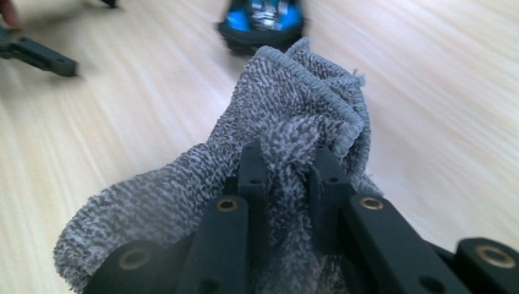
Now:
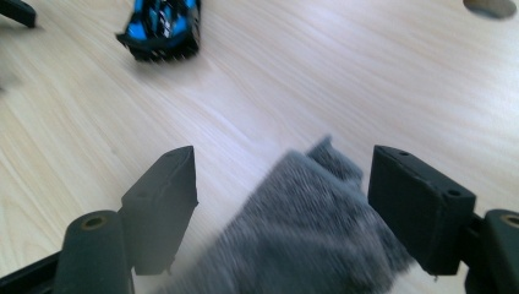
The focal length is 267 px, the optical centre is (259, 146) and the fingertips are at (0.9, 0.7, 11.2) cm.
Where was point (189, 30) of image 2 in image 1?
[298, 23]
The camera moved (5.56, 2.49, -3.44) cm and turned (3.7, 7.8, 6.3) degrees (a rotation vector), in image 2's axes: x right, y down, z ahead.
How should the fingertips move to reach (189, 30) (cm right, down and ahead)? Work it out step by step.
Same point in image 1: (298, 23)
Lens distortion: small
Corrected for the turn = (298, 23) rotated by (-3.7, -7.8, -6.3) degrees = (249, 43)
Disparity in x = 249 − 189 = 60 px
Pixels from centre = 249 − 259 = -10 px
Depth = (focal length × move right − pixels from centre × move ahead) ÷ disparity = (267 × 5.56 − (-10) × (-3.44)) ÷ 60 = (1484.52 − 34.4) ÷ 60 = 1450.12 ÷ 60 = 24.2 cm
Right of the camera = (x − centre x) × depth ÷ focal length = (189 − 259) × 24.2 ÷ 267 = -6.3 cm
Down from the camera = (y − centre y) × depth ÷ focal length = (30 − 146) × 24.2 ÷ 267 = -10.5 cm
From the fingertips = (right, down, depth) − fingertips = (-6.3, -10.5, 24.2) − (0.9, 0.7, 11.2) = (-7.2, -11.2, 13.0) cm
Between the fingers? no
